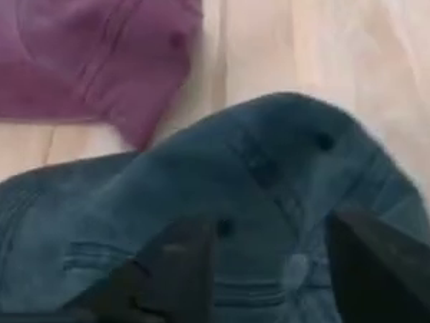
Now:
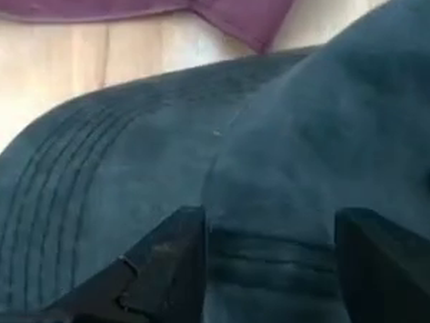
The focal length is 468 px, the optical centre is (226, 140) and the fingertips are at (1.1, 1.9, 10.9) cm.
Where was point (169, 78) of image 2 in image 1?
[82, 162]
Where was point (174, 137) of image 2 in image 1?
[70, 196]
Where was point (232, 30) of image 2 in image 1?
[126, 134]
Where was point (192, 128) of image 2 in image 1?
[85, 191]
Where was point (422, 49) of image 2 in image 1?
[204, 153]
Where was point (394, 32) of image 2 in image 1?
[188, 143]
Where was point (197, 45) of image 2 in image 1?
[105, 141]
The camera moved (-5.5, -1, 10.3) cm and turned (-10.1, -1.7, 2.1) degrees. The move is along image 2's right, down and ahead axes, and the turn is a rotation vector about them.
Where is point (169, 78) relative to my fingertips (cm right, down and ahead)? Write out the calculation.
In image 1: (82, 162)
Lens distortion: small
Corrected for the turn = (82, 162) rotated by (10.1, 1.7, -2.1) degrees = (96, 84)
Parallax in x = 96 − 169 = -73 px
Pixels from centre = 96 − 226 = -130 px
Depth = (focal length × move right − pixels from centre × move ahead) / parallax = (468 × (-5.5) − (-130) × 10.3) / (-73) = (-2574 − (-1339)) / (-73) = -1235 / (-73) = 16.9 cm
Right of the camera = (x − centre x) × depth / focal length = (169 − 226) × 16.9 / 468 = -2.1 cm
Down from the camera = (y − centre y) × depth / focal length = (78 − 140) × 16.9 / 468 = -2.2 cm
Offset = (right, down, depth) − fingertips = (-2.1, -2.2, 16.9) − (1.1, 1.9, 10.9) = (-3.2, -4.1, 6.0) cm
Is that point where the fingertips would close? no
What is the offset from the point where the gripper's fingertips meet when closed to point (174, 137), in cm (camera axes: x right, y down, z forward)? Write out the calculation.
In image 1: (70, 196)
Lens distortion: small
Corrected for the turn = (70, 196) rotated by (10.1, 1.7, -2.1) degrees = (87, 118)
Parallax in x = 87 − 174 = -87 px
Pixels from centre = 87 − 226 = -139 px
Depth = (focal length × move right − pixels from centre × move ahead) / parallax = (468 × (-5.5) − (-139) × 10.3) / (-87) = (-2574 − (-1431.7)) / (-87) = -1142.3 / (-87) = 13.1 cm
Right of the camera = (x − centre x) × depth / focal length = (174 − 226) × 13.1 / 468 = -1.5 cm
Down from the camera = (y − centre y) × depth / focal length = (137 − 140) × 13.1 / 468 = -0.1 cm
Offset = (right, down, depth) − fingertips = (-1.5, -0.1, 13.1) − (1.1, 1.9, 10.9) = (-2.6, -2.0, 2.2) cm
Is that point where the fingertips would close? no
